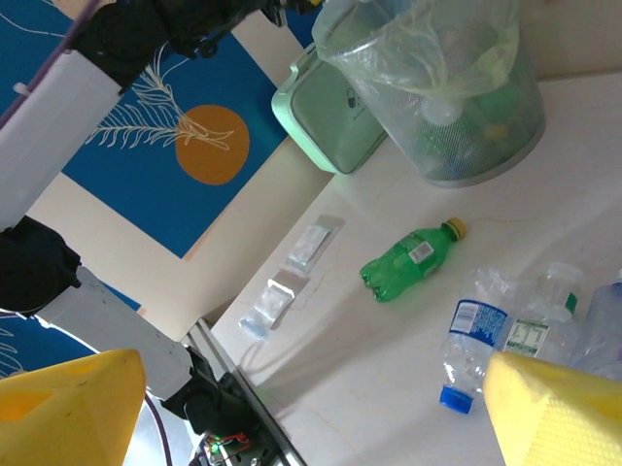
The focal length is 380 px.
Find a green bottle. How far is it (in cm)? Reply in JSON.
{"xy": [420, 252], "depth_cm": 50.9}
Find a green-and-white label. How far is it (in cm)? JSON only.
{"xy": [528, 334], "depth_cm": 35.6}
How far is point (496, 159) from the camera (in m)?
0.563
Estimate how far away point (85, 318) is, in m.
0.413
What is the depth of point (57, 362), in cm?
74.1
